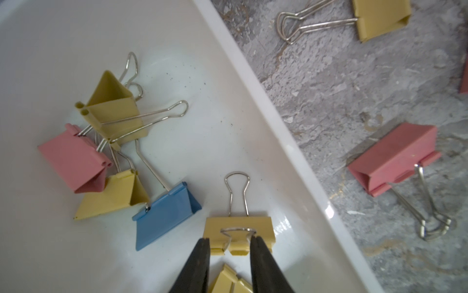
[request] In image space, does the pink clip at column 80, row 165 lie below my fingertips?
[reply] No.
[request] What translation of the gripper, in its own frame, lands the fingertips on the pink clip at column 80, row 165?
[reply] 102 mm left, 29 mm up and 34 mm forward.
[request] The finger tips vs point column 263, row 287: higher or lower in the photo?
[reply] Higher.
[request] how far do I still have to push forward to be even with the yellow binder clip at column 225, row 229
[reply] 21 mm.
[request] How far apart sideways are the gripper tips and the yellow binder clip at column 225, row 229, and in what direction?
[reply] 4 mm left.
